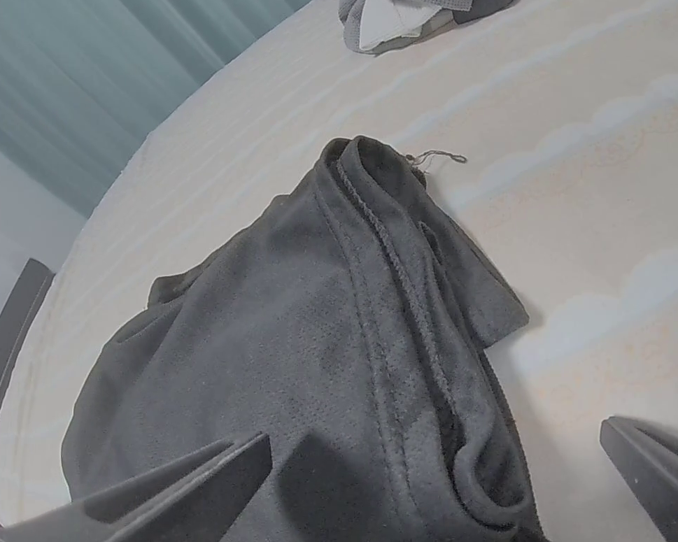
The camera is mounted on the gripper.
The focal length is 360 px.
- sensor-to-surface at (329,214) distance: 0.14 m
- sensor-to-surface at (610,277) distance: 0.09 m
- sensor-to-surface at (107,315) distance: 0.42 m
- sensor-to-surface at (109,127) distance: 1.81 m
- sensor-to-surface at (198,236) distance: 0.33 m
